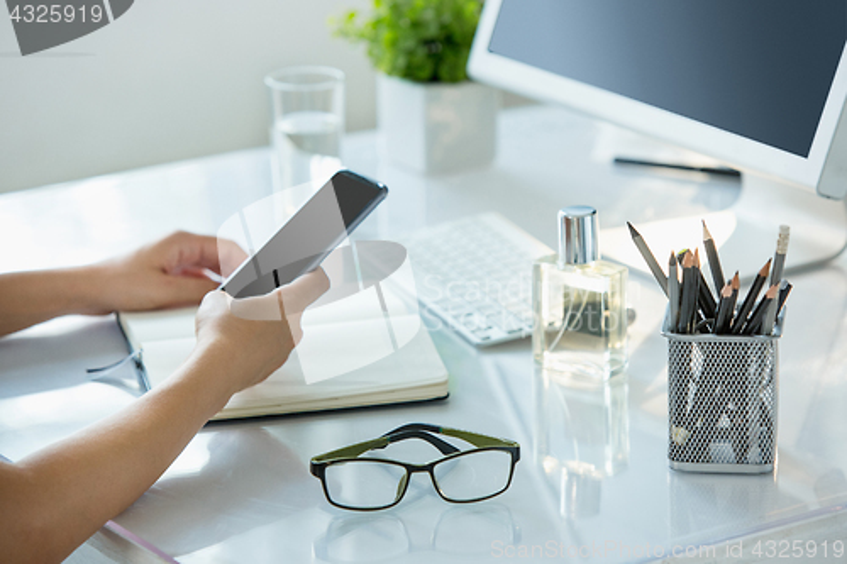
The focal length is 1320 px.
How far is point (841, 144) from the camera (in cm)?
91.3
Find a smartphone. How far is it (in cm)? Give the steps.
Pixel: (307, 236)
Edge pixels: (234, 297), (376, 182)
Span in the image = sqrt((376 - 234)^2 + (297 - 182)^2) = 183 px
Actual span ≈ 13.2 cm
Distance = focal length * actual span / span in the image = 1320 * 13.2 / 183 = 95.2 cm
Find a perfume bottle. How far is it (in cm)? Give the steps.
Pixel: (580, 302)
Edge pixels: (573, 207), (583, 375)
Span in the image = sqrt((583 - 573)^2 + (375 - 207)^2) = 168 px
Actual span ≈ 11.7 cm
Distance = focal length * actual span / span in the image = 1320 * 11.7 / 168 = 91.9 cm
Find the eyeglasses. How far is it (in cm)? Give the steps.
Pixel: (395, 475)
Edge pixels: (312, 475), (519, 459)
Span in the image = sqrt((519 - 312)^2 + (475 - 459)^2) = 208 px
Actual span ≈ 12.9 cm
Distance = focal length * actual span / span in the image = 1320 * 12.9 / 208 = 81.9 cm
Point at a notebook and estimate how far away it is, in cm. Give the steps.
Pixel: (319, 363)
Edge pixels: (132, 349), (441, 363)
Span in the image = sqrt((441 - 132)^2 + (363 - 349)^2) = 309 px
Actual span ≈ 21.5 cm
Distance = focal length * actual span / span in the image = 1320 * 21.5 / 309 = 91.8 cm
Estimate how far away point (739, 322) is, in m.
0.801
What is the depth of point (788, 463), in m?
0.827
